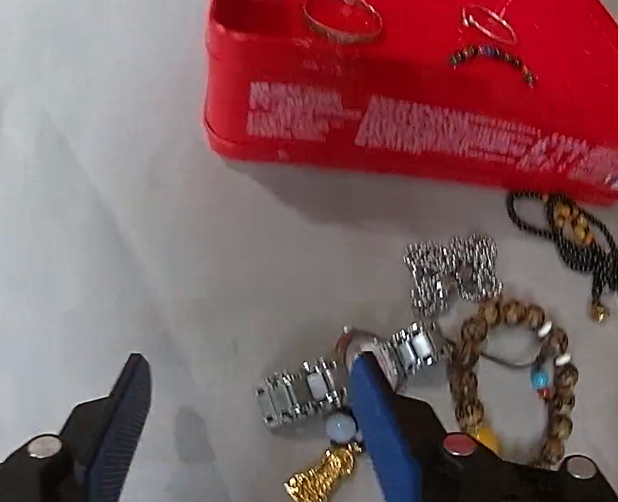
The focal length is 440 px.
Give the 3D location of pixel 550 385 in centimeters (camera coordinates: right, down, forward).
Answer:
(10.8, 5.8, 16.5)

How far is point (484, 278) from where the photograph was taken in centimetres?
18.1

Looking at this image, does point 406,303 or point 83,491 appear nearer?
point 83,491

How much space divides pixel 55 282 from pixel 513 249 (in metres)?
0.200

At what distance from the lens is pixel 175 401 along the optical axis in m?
0.137

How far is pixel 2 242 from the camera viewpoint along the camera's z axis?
145 millimetres

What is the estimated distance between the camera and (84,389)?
131 millimetres

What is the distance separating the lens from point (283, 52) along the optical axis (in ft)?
0.425

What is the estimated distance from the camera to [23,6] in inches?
8.01

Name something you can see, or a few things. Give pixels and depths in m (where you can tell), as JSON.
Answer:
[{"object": "red tin box", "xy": [429, 134], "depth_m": 0.169}, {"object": "silver chain", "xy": [450, 273]}, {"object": "dark beaded bracelet", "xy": [491, 51]}, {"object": "wooden bead bracelet", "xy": [513, 375]}, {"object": "silver watch", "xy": [322, 382], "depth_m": 0.137}, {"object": "silver bangle", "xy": [341, 18]}]

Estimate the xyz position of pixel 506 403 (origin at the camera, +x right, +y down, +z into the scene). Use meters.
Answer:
(0.083, 0.062, 0.160)

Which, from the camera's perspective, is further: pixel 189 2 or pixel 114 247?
pixel 189 2

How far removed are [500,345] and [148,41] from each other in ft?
0.749

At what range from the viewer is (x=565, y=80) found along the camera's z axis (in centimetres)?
26.6

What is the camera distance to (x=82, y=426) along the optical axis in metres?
0.080

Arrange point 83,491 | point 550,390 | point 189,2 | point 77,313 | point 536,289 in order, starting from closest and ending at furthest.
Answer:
point 83,491 < point 77,313 < point 550,390 < point 536,289 < point 189,2

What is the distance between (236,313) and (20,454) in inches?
3.80

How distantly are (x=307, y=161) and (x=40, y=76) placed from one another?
0.483 ft
